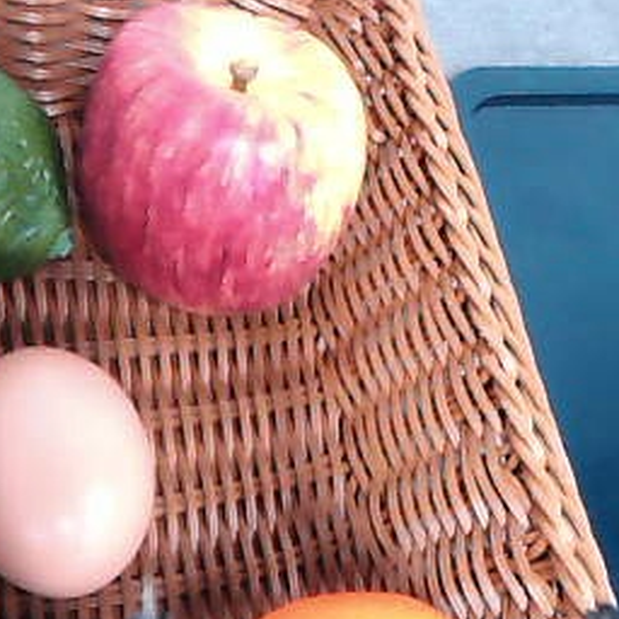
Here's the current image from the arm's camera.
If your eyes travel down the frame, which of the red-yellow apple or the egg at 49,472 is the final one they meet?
the egg

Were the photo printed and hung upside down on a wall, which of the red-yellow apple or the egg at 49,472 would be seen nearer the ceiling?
the egg

